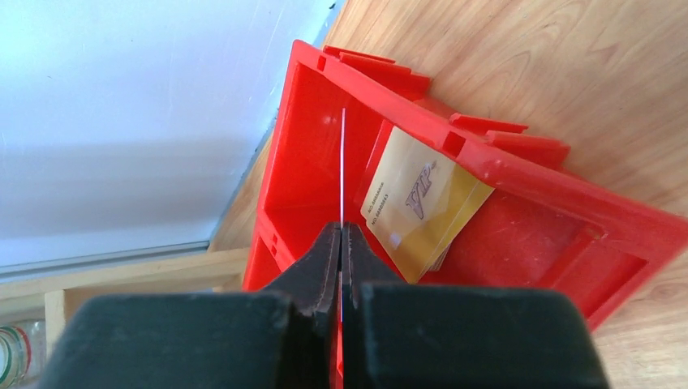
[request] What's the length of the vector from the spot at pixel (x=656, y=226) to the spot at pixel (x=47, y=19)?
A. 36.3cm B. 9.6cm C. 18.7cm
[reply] A.
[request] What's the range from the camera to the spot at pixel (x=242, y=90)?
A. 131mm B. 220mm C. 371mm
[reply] C.
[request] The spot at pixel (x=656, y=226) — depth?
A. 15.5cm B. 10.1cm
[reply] B.
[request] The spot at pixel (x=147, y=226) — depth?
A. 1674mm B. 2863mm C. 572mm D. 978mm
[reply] C.
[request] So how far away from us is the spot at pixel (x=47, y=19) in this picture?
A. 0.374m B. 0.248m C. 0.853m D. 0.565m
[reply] B.
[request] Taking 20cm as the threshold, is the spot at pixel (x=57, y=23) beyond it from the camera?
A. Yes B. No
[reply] A.
